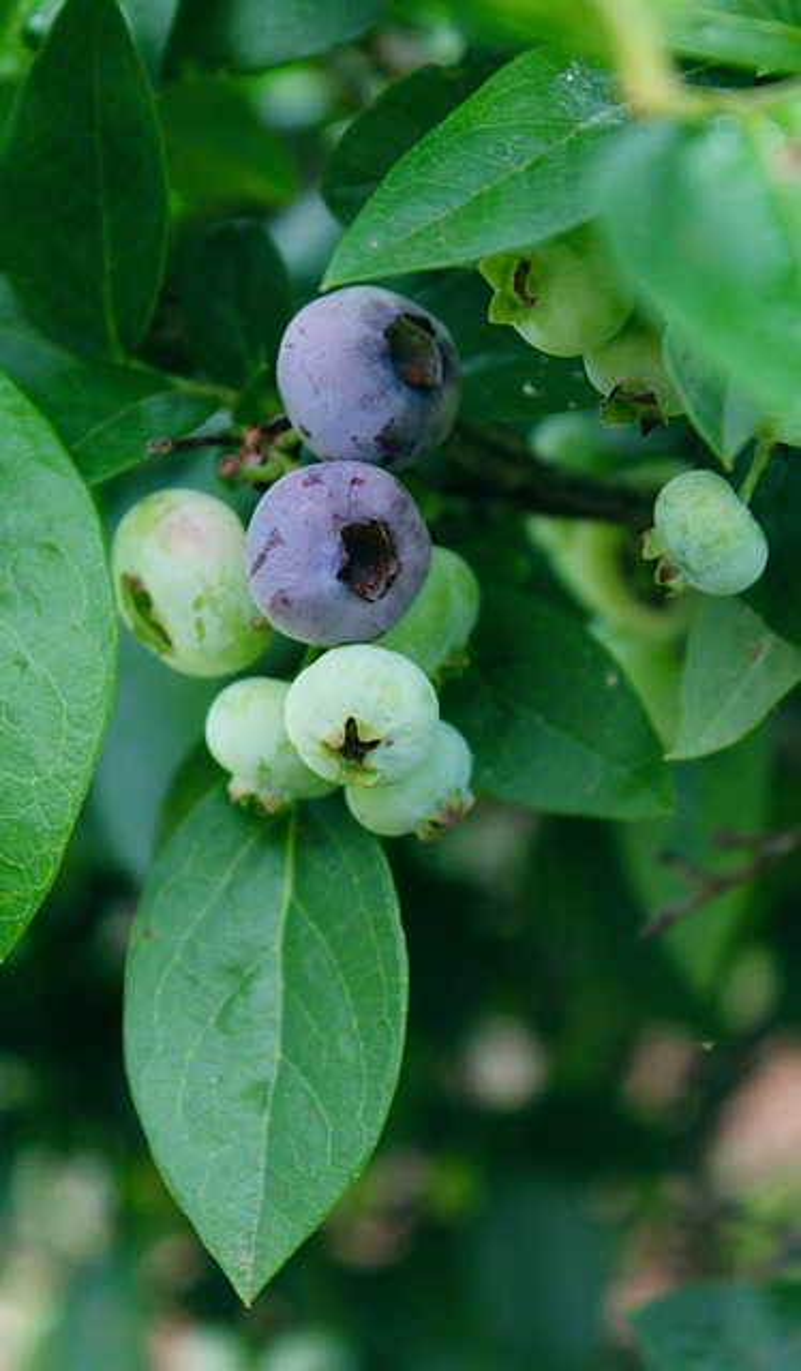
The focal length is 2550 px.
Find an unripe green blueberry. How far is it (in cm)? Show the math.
Position in the image: (187, 583)
Edges: (153, 495), (223, 673)
Apparent span = √((223 - 153)² + (673 - 495)²) = 191 px
Real span ≈ 1.6 cm
Distance from the camera = focal length × real span / apparent span = 2550 × 1.6 / 191 = 21.4 cm
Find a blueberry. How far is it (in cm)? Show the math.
Position in the image: (337, 553)
Edges: (268, 618), (403, 487)
Apparent span = √((403 - 268)² + (618 - 487)²) = 188 px
Real span ≈ 1.4 cm
Distance from the camera = focal length × real span / apparent span = 2550 × 1.4 / 188 = 19.0 cm
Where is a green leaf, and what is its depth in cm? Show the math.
Position in the image: (264, 1022)
Edges: (251, 1297), (281, 817)
Apparent span = √((281 - 251)² + (1297 - 817)²) = 481 px
Real span ≈ 4.0 cm
Distance from the camera = focal length × real span / apparent span = 2550 × 4.0 / 481 = 21.2 cm
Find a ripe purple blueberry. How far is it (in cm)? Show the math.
Position in the image: (369, 378)
Edges: (292, 322), (446, 435)
Apparent span = √((446 - 292)² + (435 - 322)²) = 191 px
Real span ≈ 1.5 cm
Distance from the camera = focal length × real span / apparent span = 2550 × 1.5 / 191 = 20.0 cm
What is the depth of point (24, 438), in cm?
20.5
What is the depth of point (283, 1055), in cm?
21.3
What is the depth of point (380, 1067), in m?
0.207
